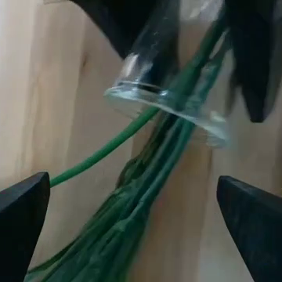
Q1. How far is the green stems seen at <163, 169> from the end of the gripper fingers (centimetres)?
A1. 1.7

